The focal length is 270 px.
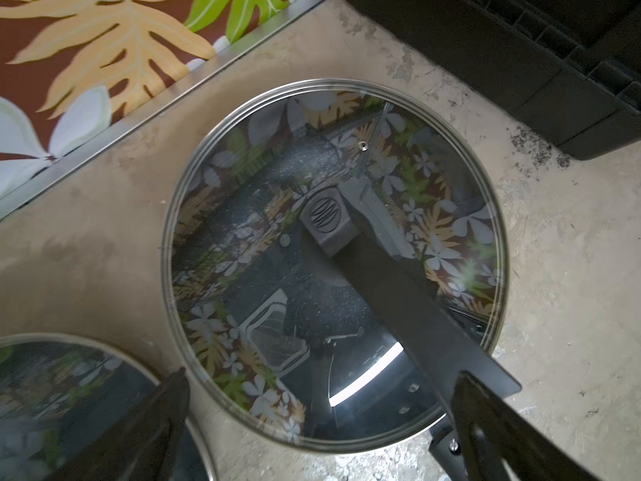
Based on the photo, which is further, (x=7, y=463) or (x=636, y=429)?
(x=636, y=429)

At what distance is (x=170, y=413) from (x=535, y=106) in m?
0.440

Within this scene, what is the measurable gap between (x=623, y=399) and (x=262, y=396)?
409 mm

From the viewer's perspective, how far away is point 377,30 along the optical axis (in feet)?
1.235

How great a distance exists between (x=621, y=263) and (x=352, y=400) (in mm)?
377

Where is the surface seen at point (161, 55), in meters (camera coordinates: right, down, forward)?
(-0.203, -0.222, 0.345)

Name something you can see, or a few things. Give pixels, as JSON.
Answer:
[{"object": "pot lid", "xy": [254, 249]}]

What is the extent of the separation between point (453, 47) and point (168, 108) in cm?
38.2

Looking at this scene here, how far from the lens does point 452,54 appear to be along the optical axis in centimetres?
33.8

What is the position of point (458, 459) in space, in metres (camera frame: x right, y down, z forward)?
(0.110, 0.163, 0.216)

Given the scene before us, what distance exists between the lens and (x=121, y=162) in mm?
343

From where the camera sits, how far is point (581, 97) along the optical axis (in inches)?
11.02

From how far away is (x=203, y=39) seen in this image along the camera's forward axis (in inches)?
14.32

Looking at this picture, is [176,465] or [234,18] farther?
[234,18]

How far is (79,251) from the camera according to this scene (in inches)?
12.80

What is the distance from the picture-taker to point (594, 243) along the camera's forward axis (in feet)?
1.101

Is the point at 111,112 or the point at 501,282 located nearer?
the point at 501,282

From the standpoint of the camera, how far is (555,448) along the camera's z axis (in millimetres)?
65
